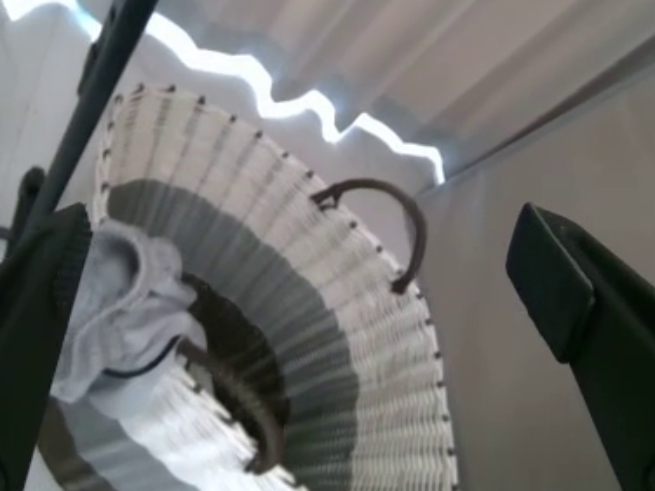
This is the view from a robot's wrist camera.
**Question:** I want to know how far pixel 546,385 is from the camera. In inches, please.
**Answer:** around 43.7in

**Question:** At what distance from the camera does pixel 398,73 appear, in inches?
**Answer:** around 51.7in

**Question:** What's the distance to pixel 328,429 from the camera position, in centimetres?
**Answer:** around 74.3cm

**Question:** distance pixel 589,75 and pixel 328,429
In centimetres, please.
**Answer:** around 106.8cm

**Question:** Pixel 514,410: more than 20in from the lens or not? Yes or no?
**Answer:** yes

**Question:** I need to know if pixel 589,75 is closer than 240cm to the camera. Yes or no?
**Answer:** yes

